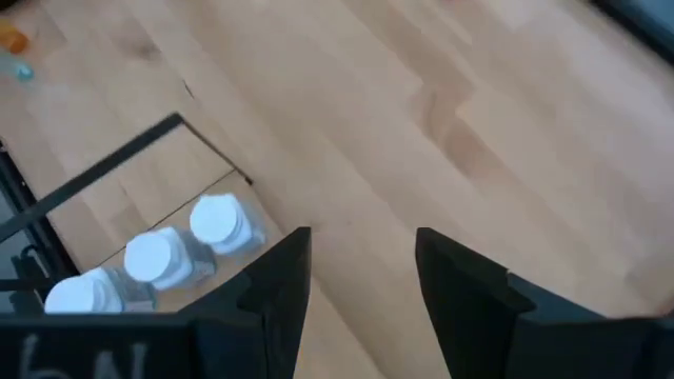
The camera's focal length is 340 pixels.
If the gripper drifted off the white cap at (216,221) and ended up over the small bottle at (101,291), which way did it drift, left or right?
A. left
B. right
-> A
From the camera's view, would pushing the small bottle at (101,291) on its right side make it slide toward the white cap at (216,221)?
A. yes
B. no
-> B
